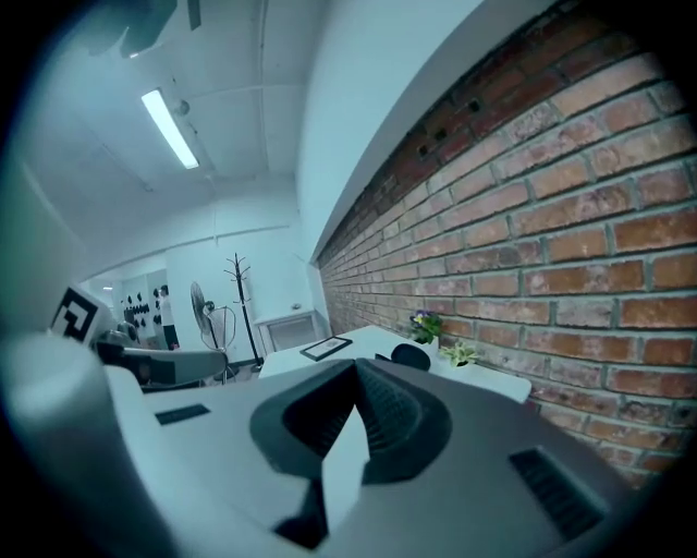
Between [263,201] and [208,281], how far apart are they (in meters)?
1.64

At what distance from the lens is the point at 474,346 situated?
35.9cm

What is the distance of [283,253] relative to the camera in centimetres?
255.2

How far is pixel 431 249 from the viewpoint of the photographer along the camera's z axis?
0.46 metres

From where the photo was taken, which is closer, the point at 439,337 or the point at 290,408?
the point at 290,408

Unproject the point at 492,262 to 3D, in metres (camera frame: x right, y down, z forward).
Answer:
(0.308, -0.034, 0.296)

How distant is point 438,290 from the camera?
46.4cm

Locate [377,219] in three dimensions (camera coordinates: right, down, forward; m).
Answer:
(0.111, -0.265, 0.723)

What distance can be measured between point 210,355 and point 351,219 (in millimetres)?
1001

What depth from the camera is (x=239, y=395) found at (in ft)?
0.16

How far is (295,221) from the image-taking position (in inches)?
104.57

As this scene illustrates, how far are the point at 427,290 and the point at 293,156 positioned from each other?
2.91 meters

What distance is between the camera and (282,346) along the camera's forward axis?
2.37 meters

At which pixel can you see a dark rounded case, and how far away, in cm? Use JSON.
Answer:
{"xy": [412, 355], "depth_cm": 44.9}

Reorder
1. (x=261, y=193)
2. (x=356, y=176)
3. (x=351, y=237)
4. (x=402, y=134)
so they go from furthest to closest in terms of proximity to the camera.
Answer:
(x=261, y=193) > (x=351, y=237) > (x=356, y=176) > (x=402, y=134)

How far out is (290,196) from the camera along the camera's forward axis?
2655 millimetres

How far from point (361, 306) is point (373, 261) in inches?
15.67

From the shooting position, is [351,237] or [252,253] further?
[252,253]
